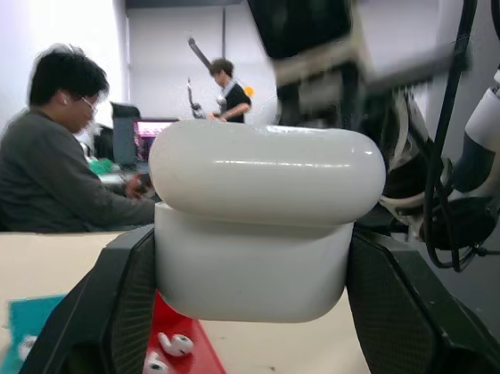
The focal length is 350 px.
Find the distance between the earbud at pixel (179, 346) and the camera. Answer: 28.5 centimetres
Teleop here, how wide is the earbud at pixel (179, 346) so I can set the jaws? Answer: 1.7 centimetres
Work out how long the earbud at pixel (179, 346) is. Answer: 2.8 centimetres
